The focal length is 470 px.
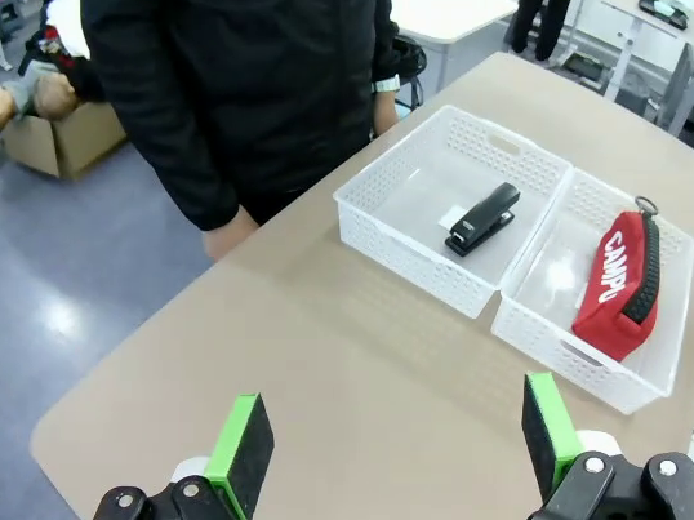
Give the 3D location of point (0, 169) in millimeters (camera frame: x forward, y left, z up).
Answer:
(2035, 1897, 498)

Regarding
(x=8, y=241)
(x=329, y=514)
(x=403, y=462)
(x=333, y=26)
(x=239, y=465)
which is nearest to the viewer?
(x=239, y=465)

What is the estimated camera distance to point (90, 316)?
59.46 inches

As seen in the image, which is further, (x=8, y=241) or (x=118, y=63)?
(x=8, y=241)

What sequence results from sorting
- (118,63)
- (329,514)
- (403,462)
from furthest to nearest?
(118,63), (403,462), (329,514)

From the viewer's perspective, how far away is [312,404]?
442 millimetres

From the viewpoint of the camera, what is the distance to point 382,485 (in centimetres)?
39.2

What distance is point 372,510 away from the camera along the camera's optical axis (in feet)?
1.235

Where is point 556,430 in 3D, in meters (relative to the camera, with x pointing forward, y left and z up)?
(0.100, -0.051, -0.041)

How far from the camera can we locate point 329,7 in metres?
0.542

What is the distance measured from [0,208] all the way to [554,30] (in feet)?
10.895

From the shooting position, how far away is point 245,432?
0.116 meters

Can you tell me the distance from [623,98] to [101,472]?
2765 millimetres

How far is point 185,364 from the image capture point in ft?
1.500

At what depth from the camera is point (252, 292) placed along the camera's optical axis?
0.523 metres

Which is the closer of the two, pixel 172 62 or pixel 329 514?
pixel 329 514

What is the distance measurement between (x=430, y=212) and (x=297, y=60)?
270mm

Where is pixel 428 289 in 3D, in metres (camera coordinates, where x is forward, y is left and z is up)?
(0.533, -0.094, -0.034)

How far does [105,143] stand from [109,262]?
737 millimetres

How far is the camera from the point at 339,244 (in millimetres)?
578

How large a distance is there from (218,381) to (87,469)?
164mm

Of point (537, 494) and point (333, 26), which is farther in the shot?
point (333, 26)

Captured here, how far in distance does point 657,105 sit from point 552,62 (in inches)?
32.42
